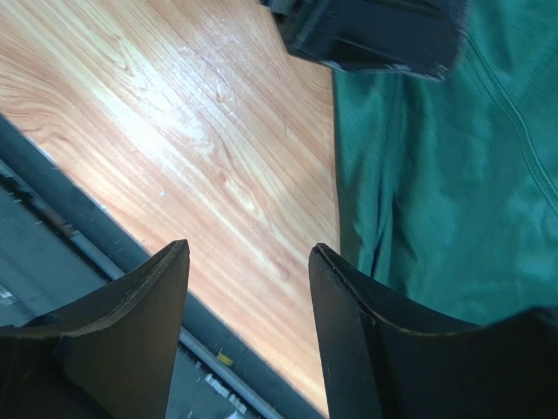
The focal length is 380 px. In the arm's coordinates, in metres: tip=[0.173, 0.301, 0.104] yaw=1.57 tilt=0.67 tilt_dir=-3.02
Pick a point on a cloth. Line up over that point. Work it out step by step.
Cloth: pixel (482, 155)
Going straight down, the gripper lands at: (263, 205)
Error right in the image: about 0.127 m
Error up in the image: about 0.031 m
Image right, in the arm's axes = (cos(yaw), sin(yaw)) = (cos(1.57), sin(1.57)) = (0.001, 1.000)
Image up, in the arm's axes = (-sin(yaw), cos(yaw)) = (-1.000, 0.001)
Move = error right * image right + error up * image up = 0.127 * (0.001, 1.000) + 0.031 * (-1.000, 0.001) = (-0.031, 0.127) m
Goal = tip + move = (0.173, 0.301) + (-0.031, 0.127) = (0.142, 0.428) m
Distance to move = sqrt((-0.031)^2 + 0.127^2) = 0.131 m
Lined up already (within 0.02 m)? 0.131 >= 0.02, so no
